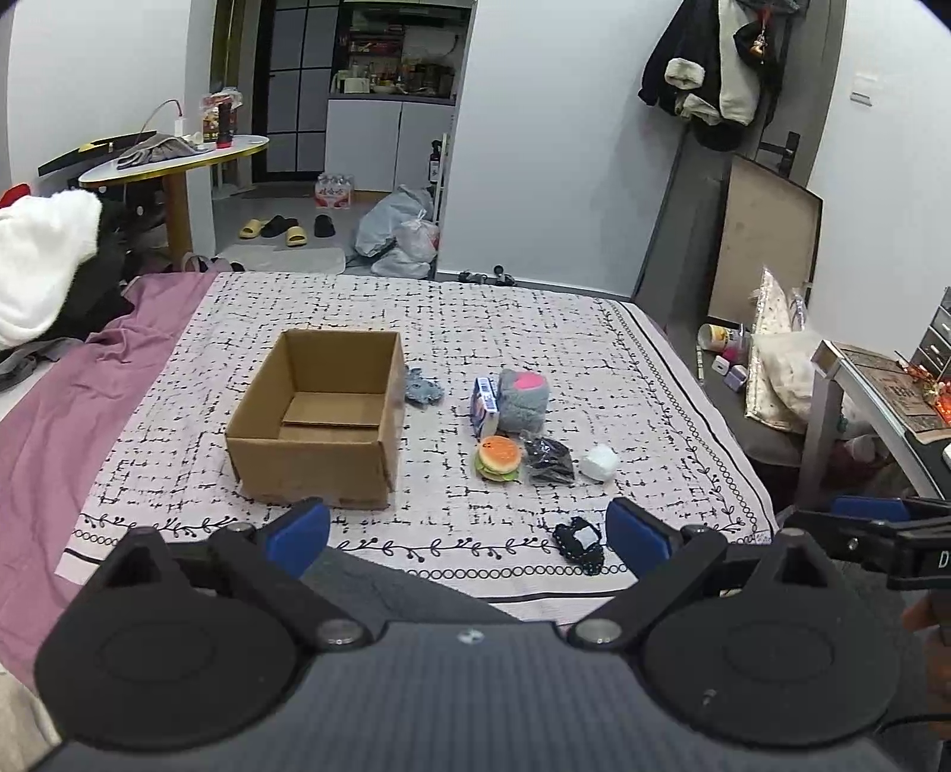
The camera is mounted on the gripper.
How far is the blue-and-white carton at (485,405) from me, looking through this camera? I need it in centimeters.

approx. 52.4 cm

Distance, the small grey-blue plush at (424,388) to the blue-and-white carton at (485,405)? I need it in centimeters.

approx. 10.1 cm

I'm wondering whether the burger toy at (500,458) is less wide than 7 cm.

yes

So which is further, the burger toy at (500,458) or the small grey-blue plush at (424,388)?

the small grey-blue plush

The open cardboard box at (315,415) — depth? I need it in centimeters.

approx. 53.0 cm

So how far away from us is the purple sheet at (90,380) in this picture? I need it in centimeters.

approx. 51.1 cm

